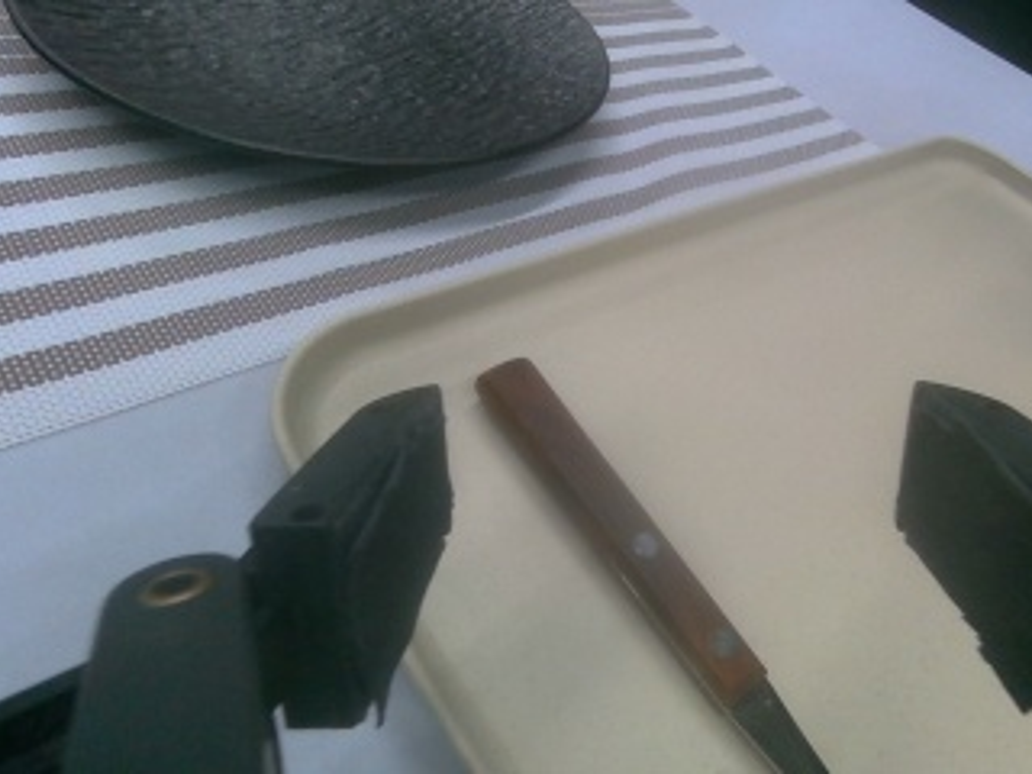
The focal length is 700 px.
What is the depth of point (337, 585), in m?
0.066
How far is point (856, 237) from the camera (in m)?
0.295
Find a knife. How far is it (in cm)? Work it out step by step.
Position in the image: (607, 514)
Endpoints: (633, 588), (677, 555)
Apparent size = √((677 − 633)² + (588 − 555)²) = 55 px
Real size ≈ 1.3 cm
Distance = focal length × real size ÷ apparent size = 700 × 1.3 ÷ 55 = 16.5 cm
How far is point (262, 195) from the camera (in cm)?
22.1
